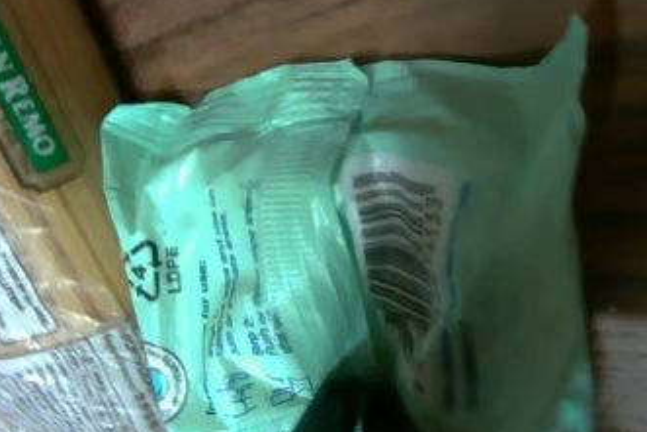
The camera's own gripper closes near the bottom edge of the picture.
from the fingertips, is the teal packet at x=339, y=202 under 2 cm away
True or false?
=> false
